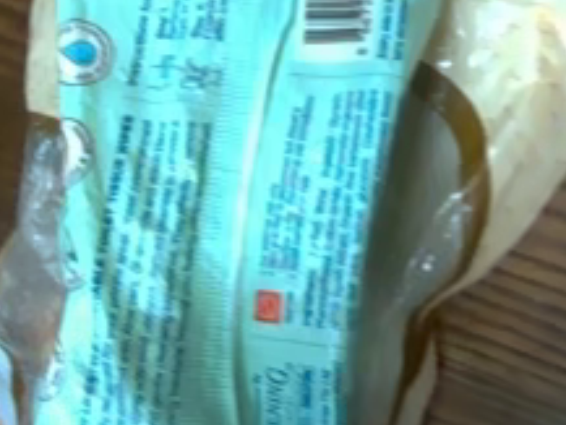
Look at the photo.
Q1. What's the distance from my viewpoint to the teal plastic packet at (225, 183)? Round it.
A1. 6 inches

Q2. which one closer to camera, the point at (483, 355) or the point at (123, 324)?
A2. the point at (123, 324)

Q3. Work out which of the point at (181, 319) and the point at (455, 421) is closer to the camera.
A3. the point at (181, 319)

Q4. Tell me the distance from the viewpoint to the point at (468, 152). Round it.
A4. 6 inches

